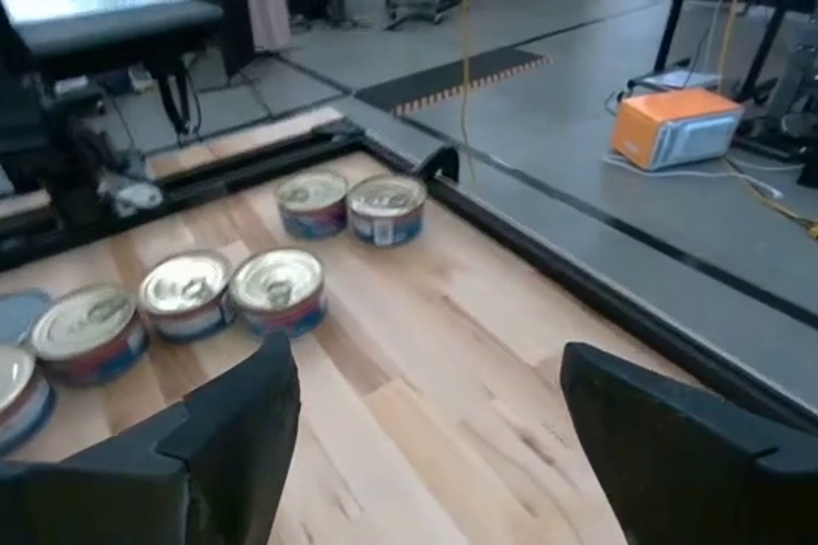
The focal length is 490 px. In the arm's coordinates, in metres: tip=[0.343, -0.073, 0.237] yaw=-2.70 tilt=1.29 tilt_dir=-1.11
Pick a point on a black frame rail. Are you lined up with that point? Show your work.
Black frame rail: at (552, 270)
Going straight down, the gripper lands: below the picture
Offset right in the picture ≈ 0.132 m
Offset up in the picture ≈ 0.316 m
Picture right, in the arm's axes = (cos(yaw), sin(yaw)) = (cos(-2.70), sin(-2.70)) = (-0.904, -0.427)
Picture up, in the arm's axes = (-sin(yaw), cos(yaw)) = (0.427, -0.904)
Move = offset right · picture right + offset up · picture up = 0.132 · (-0.904, -0.427) + 0.316 · (0.427, -0.904) = (0.016, -0.342) m
Goal = tip + move = (0.343, -0.073) + (0.016, -0.342) = (0.359, -0.415) m
Length of the move = √(0.016² + (-0.342)²) = 0.342 m
Lined up (within 0.02 m)? 0.342 ≥ 0.02, so no
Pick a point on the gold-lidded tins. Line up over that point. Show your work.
Gold-lidded tins: at (279, 288)
Going straight down, the gripper lands: below the picture
Offset right in the picture ≈ -0.125 m
Offset up in the picture ≈ 0.268 m
Picture right, in the arm's axes = (cos(yaw), sin(yaw)) = (cos(-2.70), sin(-2.70)) = (-0.904, -0.427)
Picture up, in the arm's axes = (-sin(yaw), cos(yaw)) = (0.427, -0.904)
Move = offset right · picture right + offset up · picture up = -0.125 · (-0.904, -0.427) + 0.268 · (0.427, -0.904) = (0.227, -0.189) m
Goal = tip + move = (0.343, -0.073) + (0.227, -0.189) = (0.570, -0.262) m
Length of the move = √(0.227² + (-0.189)²) = 0.295 m
Lined up to begin with (within 0.02 m)? 0.295 ≥ 0.02, so no
